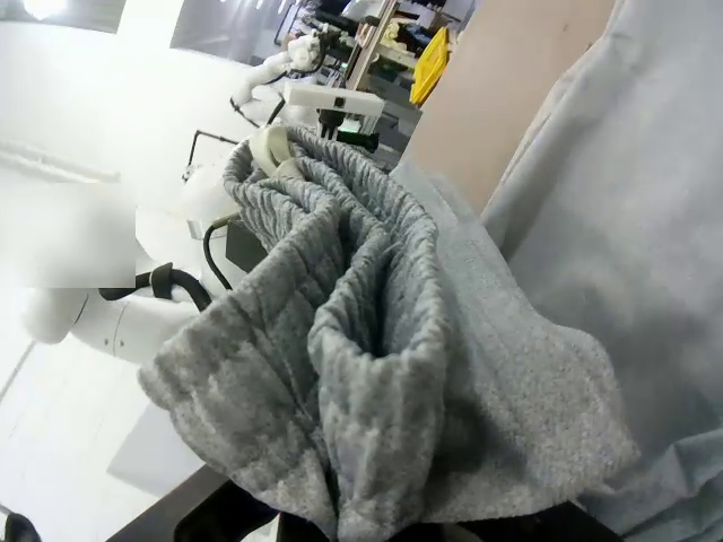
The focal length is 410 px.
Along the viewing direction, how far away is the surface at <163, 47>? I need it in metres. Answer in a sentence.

From the viewpoint of this photo, the surface at <163, 47> is 3.18 m away.

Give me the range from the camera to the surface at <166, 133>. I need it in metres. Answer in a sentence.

The distance between the lens and the surface at <166, 133> is 3.65 m.

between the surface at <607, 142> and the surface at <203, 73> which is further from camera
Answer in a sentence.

Looking at the surface at <607, 142> and the surface at <203, 73>, the one further back is the surface at <203, 73>.

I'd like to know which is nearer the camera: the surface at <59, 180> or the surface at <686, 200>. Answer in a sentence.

Looking at the surface at <59, 180> and the surface at <686, 200>, the camera sits closer to the surface at <686, 200>.

